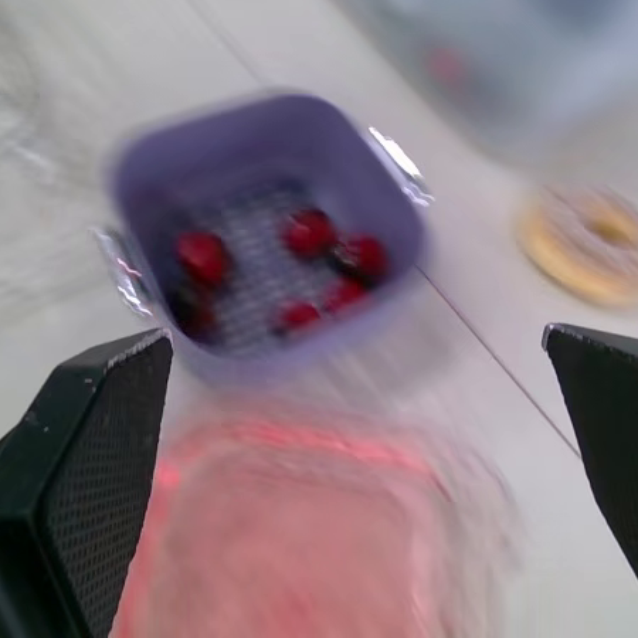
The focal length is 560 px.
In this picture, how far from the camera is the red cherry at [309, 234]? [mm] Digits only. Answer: 325
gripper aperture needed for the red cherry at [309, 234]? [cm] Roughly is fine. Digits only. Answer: 3
